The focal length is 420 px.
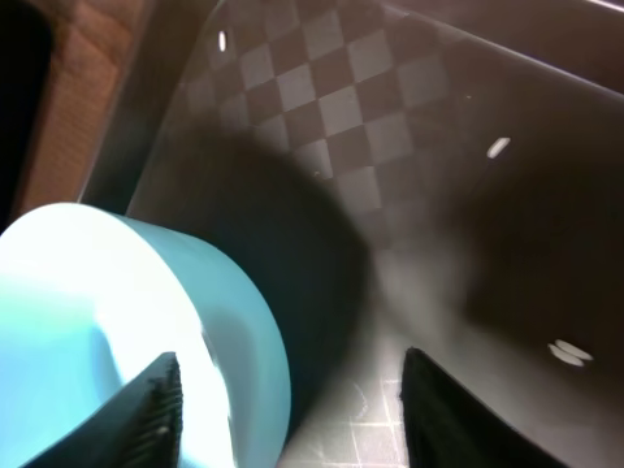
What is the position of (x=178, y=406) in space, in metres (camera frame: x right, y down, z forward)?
(-0.031, 0.039, 0.095)

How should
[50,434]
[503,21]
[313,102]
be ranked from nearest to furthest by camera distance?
[503,21] < [313,102] < [50,434]

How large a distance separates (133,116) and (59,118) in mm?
60

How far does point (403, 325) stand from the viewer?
122mm

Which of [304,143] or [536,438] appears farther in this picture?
[304,143]

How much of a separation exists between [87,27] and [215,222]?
4.47 inches

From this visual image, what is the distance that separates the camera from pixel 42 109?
19.9cm

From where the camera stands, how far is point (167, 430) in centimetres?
8.6

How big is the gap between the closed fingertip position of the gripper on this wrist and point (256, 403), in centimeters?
1.6

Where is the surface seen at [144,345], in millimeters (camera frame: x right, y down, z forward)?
(-66, 44, 164)

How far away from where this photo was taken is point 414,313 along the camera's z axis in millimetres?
121

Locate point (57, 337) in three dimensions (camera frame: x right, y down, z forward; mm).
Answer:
(-99, 40, 159)

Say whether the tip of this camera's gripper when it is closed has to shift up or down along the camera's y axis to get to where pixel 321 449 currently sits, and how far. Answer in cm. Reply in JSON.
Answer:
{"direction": "down", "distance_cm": 3.5}

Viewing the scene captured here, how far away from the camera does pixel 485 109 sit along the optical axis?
0.111 meters

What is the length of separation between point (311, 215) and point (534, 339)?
70 millimetres

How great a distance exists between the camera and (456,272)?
11.5cm

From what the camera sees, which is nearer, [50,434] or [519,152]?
[519,152]

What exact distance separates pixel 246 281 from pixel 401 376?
0.183 ft

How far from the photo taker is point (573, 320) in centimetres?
10.4

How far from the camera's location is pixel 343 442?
0.132m

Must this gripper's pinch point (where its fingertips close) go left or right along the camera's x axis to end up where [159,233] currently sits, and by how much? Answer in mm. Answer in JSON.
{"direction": "left", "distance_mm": 38}

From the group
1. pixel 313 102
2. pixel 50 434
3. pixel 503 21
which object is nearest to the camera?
pixel 503 21

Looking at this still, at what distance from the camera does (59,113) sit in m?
0.194

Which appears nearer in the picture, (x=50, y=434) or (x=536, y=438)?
(x=536, y=438)

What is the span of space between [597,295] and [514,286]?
0.018m

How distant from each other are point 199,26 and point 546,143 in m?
0.121

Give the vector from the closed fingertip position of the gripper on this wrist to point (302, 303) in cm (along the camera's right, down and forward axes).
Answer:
(0.1, -1.2, 4.2)
